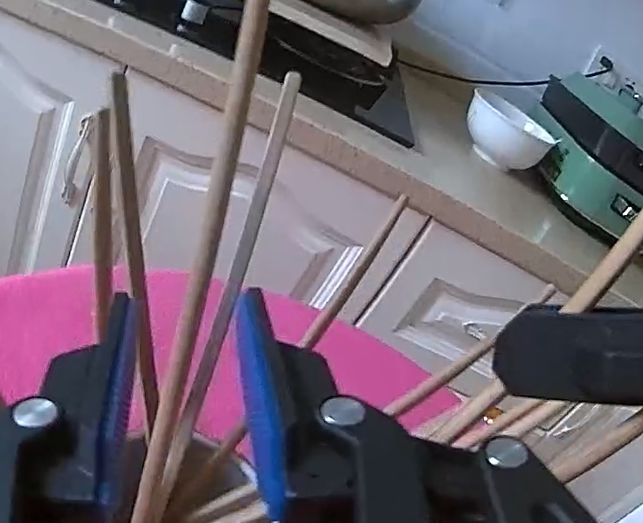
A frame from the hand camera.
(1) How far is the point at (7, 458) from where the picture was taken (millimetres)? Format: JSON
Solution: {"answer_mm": 63}
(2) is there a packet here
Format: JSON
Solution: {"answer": false}
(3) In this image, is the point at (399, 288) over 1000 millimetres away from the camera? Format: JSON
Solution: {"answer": false}
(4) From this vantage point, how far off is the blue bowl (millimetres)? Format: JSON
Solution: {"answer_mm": null}
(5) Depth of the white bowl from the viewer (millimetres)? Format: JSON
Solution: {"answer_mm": 744}
